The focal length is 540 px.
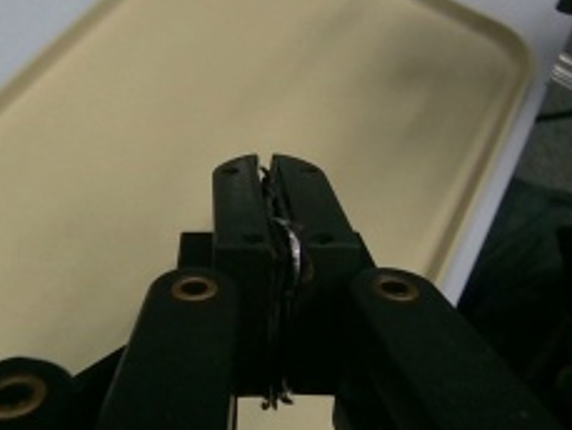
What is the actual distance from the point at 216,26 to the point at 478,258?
0.244 metres

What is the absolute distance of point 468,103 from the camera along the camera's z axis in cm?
37.5

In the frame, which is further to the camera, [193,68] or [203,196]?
[193,68]

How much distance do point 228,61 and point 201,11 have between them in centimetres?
4.7

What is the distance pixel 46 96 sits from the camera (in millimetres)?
310

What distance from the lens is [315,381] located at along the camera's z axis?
0.284ft

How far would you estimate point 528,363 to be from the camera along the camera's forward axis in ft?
0.998

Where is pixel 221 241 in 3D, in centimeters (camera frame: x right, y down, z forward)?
(-1.0, 0.4, 8.2)

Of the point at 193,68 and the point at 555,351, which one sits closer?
the point at 555,351

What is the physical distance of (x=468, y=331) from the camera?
70 millimetres

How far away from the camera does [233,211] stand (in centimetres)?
9.1

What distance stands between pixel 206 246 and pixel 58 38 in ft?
0.932

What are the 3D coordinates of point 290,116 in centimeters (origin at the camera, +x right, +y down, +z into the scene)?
(0.2, -6.2, 34.1)

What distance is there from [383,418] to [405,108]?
312 millimetres

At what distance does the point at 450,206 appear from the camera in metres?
0.336

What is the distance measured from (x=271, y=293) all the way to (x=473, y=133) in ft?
1.027

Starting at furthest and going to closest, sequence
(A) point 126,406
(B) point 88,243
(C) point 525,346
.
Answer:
(C) point 525,346
(B) point 88,243
(A) point 126,406

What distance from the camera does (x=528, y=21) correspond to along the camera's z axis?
42.7cm

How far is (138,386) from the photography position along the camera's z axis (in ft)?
0.184

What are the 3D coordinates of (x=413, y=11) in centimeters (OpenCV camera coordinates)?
(9.2, -15.0, 40.6)

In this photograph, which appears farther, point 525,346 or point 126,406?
point 525,346

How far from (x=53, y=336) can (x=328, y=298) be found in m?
0.212

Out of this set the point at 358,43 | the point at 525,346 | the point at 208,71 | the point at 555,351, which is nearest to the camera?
the point at 555,351
